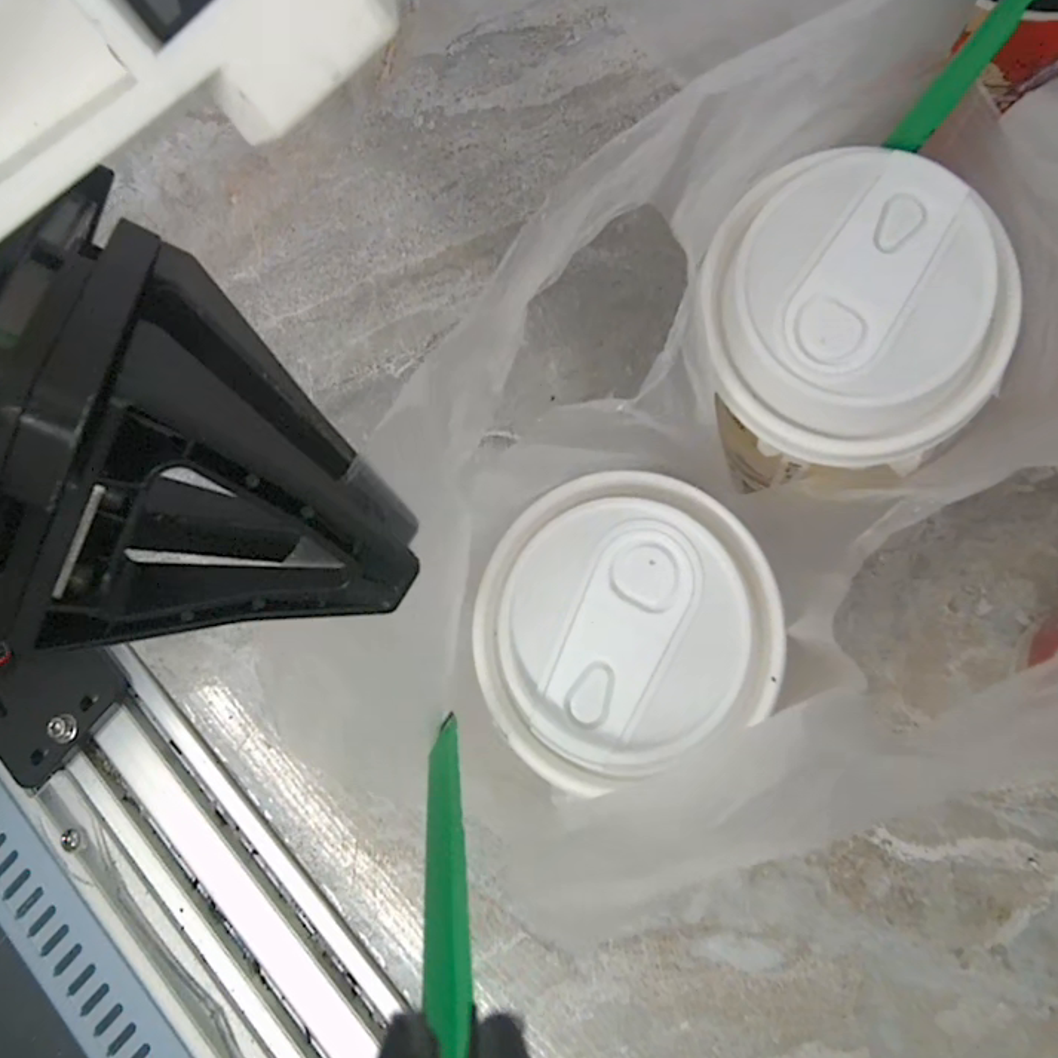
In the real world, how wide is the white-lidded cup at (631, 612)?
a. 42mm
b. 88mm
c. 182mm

b

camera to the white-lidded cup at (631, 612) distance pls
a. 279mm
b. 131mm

a

